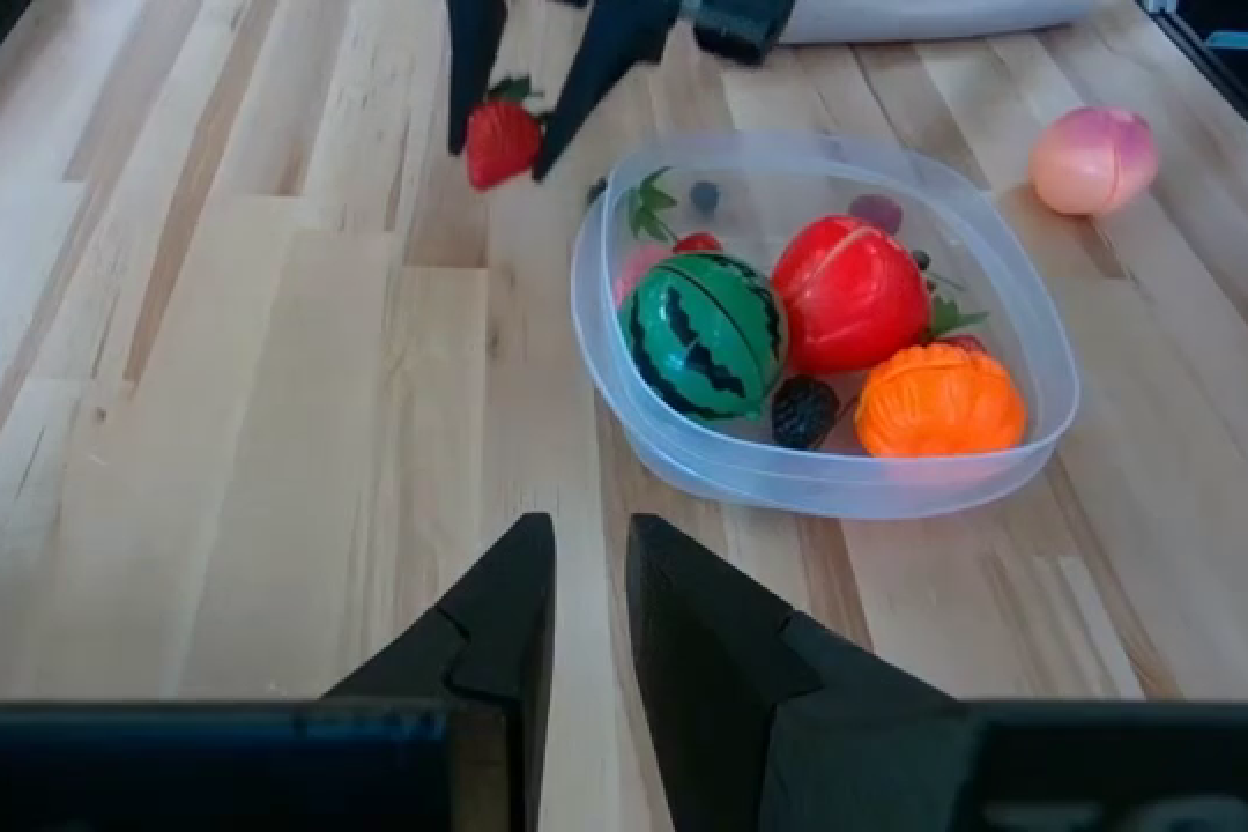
Not the length, the width: how wide is the toy watermelon? Reply in plain English.
Approximately 0.051 m.
Could you estimate how far the toy watermelon is from the camera? Reply in plain English.
Somewhere near 0.239 m.
